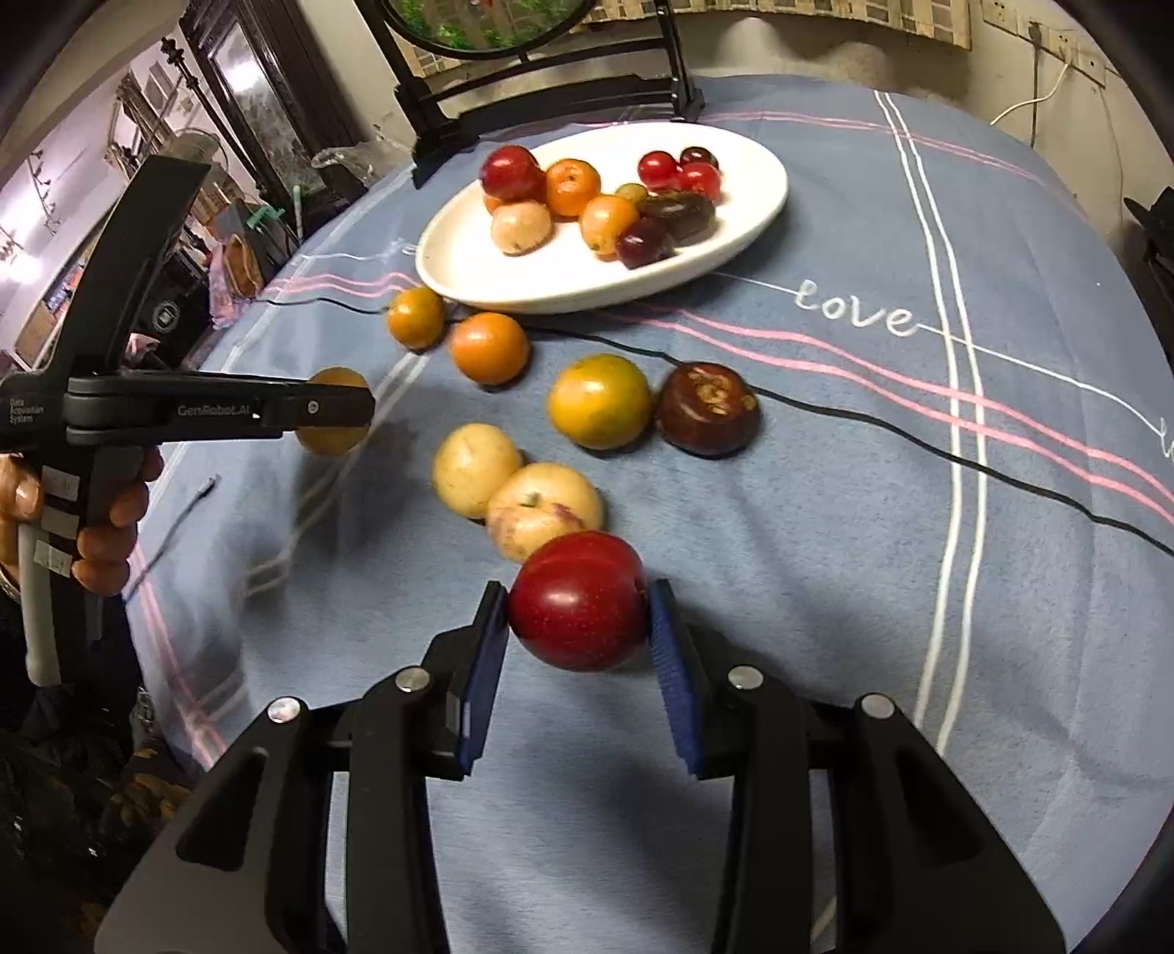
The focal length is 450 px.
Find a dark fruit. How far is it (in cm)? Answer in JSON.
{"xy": [706, 412], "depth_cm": 16.4}
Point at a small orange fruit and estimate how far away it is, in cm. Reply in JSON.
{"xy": [486, 346], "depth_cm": 21.0}
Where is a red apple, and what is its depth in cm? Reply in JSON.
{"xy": [577, 597], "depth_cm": 10.4}
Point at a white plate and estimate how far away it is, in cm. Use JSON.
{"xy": [458, 260], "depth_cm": 28.9}
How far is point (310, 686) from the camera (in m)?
0.172
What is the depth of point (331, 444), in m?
0.190
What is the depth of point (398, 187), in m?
0.474
